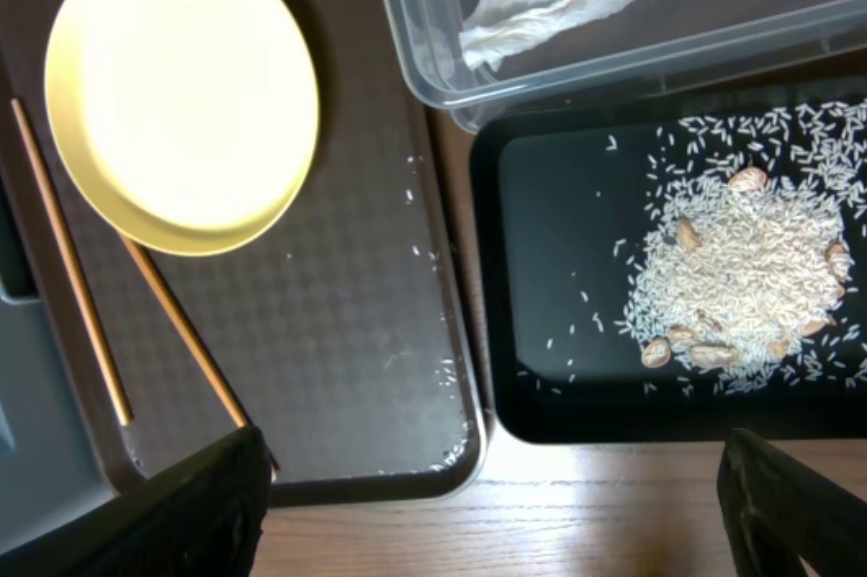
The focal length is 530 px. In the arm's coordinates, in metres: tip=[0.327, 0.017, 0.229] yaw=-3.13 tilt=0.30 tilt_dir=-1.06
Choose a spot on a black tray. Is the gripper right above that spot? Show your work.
Black tray: pixel (552, 228)
Where the gripper would land: (546, 273)
Offset right in the image ≈ 0.003 m
Offset up in the image ≈ 0.028 m
Image right, in the arm's axes = (cos(yaw), sin(yaw)) = (cos(-3.13), sin(-3.13)) = (-1.000, -0.012)
Image up, in the arm's axes = (-sin(yaw), cos(yaw)) = (0.012, -1.000)
Move = offset right × image right + offset up × image up = 0.003 × (-1.000, -0.012) + 0.028 × (0.012, -1.000) = (-0.003, -0.028) m
New position = tip + move = (0.327, 0.017) + (-0.003, -0.028) = (0.324, -0.011) m
Length of the move = √((-0.003)² + (-0.028)²) = 0.028 m
Lined up (within 0.02 m)? 0.028 ≥ 0.02, so no
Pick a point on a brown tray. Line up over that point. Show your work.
Brown tray: pixel (323, 309)
Where the gripper would land: (546, 273)
Offset right in the image ≈ -0.148 m
Offset up in the image ≈ -0.028 m
Image right, in the arm's axes = (cos(yaw), sin(yaw)) = (cos(-3.13), sin(-3.13)) = (-1.000, -0.012)
Image up, in the arm's axes = (-sin(yaw), cos(yaw)) = (0.012, -1.000)
Move = offset right × image right + offset up × image up = -0.148 × (-1.000, -0.012) + (-0.028) × (0.012, -1.000) = (0.148, 0.030) m
New position = tip + move = (0.327, 0.017) + (0.148, 0.030) = (0.475, 0.047) m
Length of the move = √(0.148² + 0.030²) = 0.151 m
Lined up before the move (within 0.02 m)? 0.151 ≥ 0.02, so no
